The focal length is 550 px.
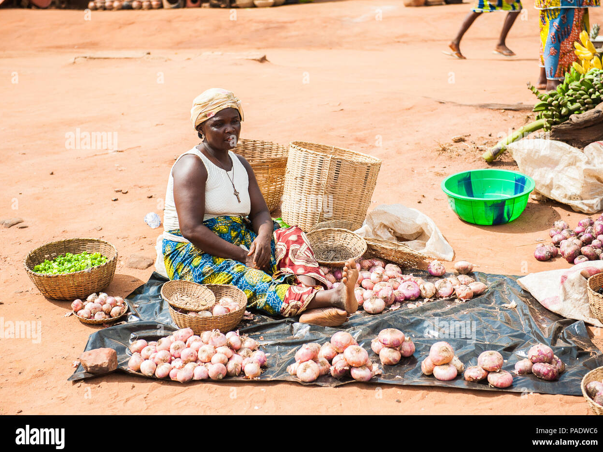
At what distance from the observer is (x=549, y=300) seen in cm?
323

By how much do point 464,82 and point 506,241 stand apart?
5614 mm

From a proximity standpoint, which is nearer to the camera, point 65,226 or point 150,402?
point 150,402

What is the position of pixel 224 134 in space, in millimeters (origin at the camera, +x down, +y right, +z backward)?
(-554, -467, -3353)

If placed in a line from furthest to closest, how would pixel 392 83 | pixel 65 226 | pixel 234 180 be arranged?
1. pixel 392 83
2. pixel 65 226
3. pixel 234 180

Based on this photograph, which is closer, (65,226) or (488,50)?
(65,226)

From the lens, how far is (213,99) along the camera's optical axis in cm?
326

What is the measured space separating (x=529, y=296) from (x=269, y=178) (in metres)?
2.25

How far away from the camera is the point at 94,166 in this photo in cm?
592

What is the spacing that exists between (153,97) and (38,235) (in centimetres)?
470

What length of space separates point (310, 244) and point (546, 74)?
452cm

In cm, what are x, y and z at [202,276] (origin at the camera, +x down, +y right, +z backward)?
(31, -61, -338)

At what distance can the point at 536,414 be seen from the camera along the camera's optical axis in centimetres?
246

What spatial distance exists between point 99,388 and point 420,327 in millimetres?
1744

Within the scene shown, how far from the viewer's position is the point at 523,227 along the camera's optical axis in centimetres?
463

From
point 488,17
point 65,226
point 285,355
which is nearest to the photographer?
point 285,355

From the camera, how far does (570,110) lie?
501 cm

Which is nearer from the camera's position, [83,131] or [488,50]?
[83,131]

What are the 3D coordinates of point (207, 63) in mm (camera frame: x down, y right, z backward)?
(-3325, -1928, -11354)

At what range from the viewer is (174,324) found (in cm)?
323

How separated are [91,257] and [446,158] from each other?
12.7 ft

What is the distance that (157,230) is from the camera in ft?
15.0

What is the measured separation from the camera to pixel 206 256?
3407mm
